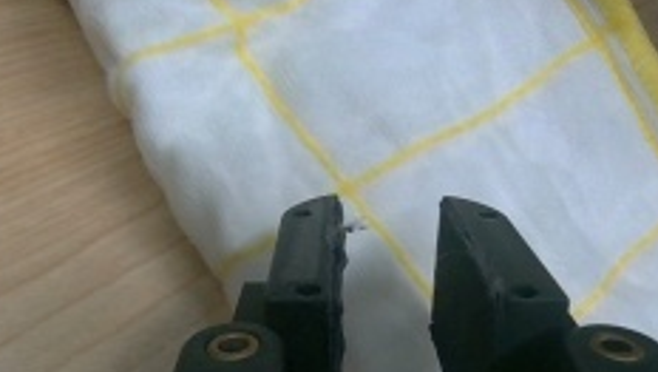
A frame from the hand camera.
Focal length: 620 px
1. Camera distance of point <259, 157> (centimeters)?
12
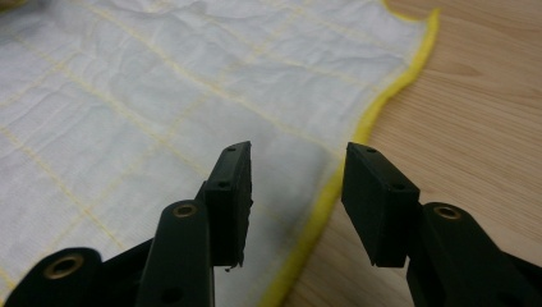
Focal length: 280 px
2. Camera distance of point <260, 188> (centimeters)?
13
